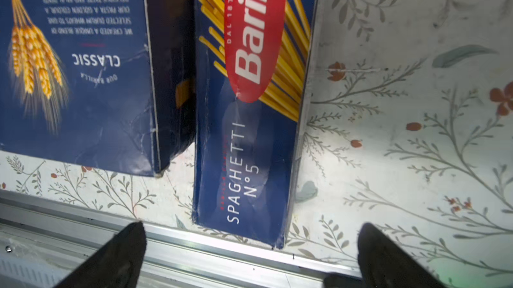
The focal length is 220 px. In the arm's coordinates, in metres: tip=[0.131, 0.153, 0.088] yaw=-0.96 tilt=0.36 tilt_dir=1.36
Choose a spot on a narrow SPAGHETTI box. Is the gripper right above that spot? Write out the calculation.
Narrow SPAGHETTI box: pixel (248, 90)
Going straight down, the gripper lands at: (266, 183)
Error right in the picture ≈ -0.010 m
Error up in the picture ≈ 0.055 m
Picture right, in the arm's axes = (cos(yaw), sin(yaw)) = (cos(-0.96), sin(-0.96)) = (0.574, -0.819)
Picture up, in the arm's axes = (-sin(yaw), cos(yaw)) = (0.819, 0.574)
Move = error right · picture right + error up · picture up = -0.010 · (0.574, -0.819) + 0.055 · (0.819, 0.574) = (0.039, 0.040) m
Target = tip + move = (0.131, 0.153) + (0.039, 0.040) = (0.170, 0.193) m
Distance to move = √(0.039² + 0.040²) = 0.056 m
Lined up (within 0.02 m)? 0.056 ≥ 0.02, so no
